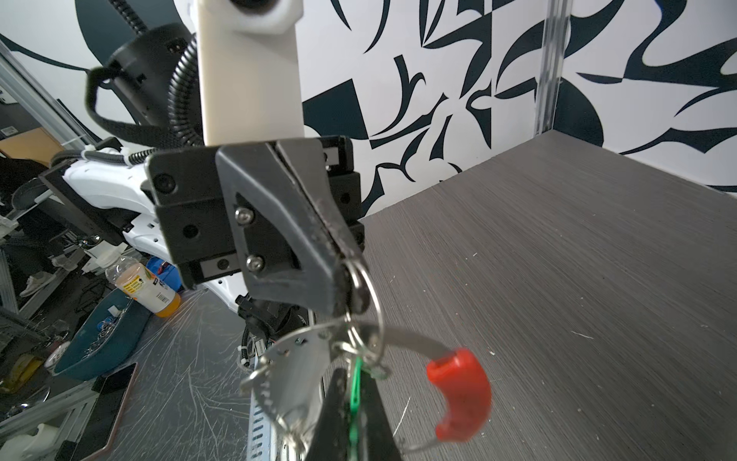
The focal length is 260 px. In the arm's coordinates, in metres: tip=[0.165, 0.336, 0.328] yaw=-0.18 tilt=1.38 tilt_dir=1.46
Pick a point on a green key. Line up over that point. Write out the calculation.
Green key: pixel (356, 393)
Going straight down, the gripper lands: below the picture
Error right in the picture ≈ 0.007 m
Error up in the picture ≈ -0.009 m, after correcting for the viewing angle (in raw pixels, the point is above the landing spot)
Picture right, in the arm's axes = (cos(yaw), sin(yaw)) = (cos(-0.18), sin(-0.18)) = (0.984, -0.179)
Picture up, in the arm's axes = (-sin(yaw), cos(yaw)) = (0.179, 0.984)
Move = error right * picture right + error up * picture up = 0.007 * (0.984, -0.179) + (-0.009) * (0.179, 0.984) = (0.005, -0.010) m
New position = tip + move = (0.165, 0.336) + (0.005, -0.010) = (0.170, 0.326) m
Distance to move = sqrt(0.005^2 + (-0.010)^2) = 0.011 m
Already lined up (within 0.02 m)? 0.011 < 0.02, so yes
